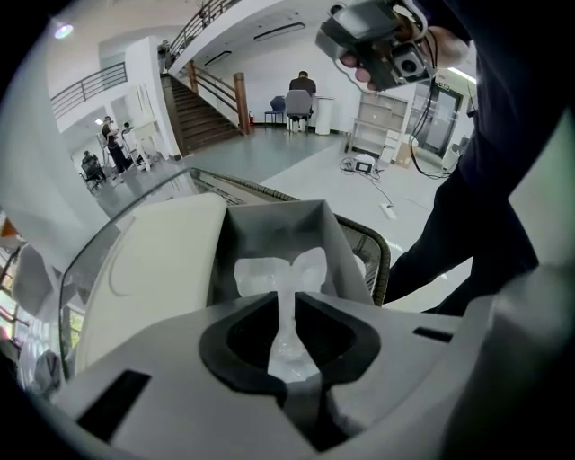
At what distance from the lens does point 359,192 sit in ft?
4.773

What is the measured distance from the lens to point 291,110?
1.924m

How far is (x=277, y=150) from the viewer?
1.664 m

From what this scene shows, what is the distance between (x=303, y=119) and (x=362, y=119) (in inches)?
46.72

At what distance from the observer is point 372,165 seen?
1.654 meters

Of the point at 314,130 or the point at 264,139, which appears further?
the point at 314,130

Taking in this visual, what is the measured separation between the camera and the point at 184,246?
102 mm

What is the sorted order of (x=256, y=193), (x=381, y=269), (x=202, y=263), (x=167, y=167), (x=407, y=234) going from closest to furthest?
(x=202, y=263), (x=381, y=269), (x=256, y=193), (x=407, y=234), (x=167, y=167)

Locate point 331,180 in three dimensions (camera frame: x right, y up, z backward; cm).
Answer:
(57.2, 61.6, -162.5)

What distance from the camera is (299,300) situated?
3.52 inches

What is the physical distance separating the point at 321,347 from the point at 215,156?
7.014 feet

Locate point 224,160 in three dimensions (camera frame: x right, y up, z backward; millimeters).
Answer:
(-780, 856, -1510)

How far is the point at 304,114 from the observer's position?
191.9 centimetres

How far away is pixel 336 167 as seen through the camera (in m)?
1.881

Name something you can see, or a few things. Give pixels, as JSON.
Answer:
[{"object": "lid", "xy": [153, 260]}]

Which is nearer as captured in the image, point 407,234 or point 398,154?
point 407,234

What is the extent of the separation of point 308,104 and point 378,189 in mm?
1750

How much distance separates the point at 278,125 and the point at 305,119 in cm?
115.5
